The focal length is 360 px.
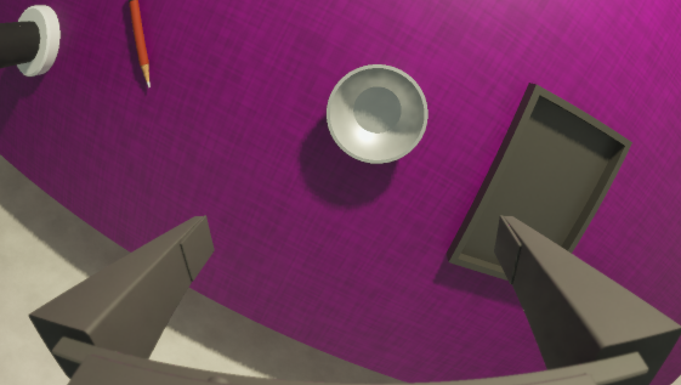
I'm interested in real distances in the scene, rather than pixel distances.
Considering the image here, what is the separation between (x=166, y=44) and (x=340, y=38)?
179 mm

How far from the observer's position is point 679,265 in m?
0.35

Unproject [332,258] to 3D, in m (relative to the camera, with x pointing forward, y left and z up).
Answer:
(0.389, 0.010, -0.072)

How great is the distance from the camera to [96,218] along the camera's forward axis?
16.07 inches

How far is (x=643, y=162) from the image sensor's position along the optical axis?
30.5 cm

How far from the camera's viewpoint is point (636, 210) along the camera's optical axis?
327 mm

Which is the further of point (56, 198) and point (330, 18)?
point (56, 198)

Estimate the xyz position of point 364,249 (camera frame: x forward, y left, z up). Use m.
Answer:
(0.381, -0.026, -0.061)

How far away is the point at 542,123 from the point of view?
1.002 ft

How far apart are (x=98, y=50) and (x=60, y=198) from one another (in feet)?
0.73

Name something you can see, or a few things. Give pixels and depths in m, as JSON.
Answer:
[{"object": "pen", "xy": [138, 34], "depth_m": 0.306}, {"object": "tray", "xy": [542, 179], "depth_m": 0.326}, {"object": "bowl", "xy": [376, 113], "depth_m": 0.321}]

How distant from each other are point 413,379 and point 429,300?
0.498 ft

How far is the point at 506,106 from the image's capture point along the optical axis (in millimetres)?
307

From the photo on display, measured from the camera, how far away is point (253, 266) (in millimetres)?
405

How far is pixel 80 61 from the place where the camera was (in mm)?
330

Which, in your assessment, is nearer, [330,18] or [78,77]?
[330,18]

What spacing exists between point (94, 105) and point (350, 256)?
352 millimetres
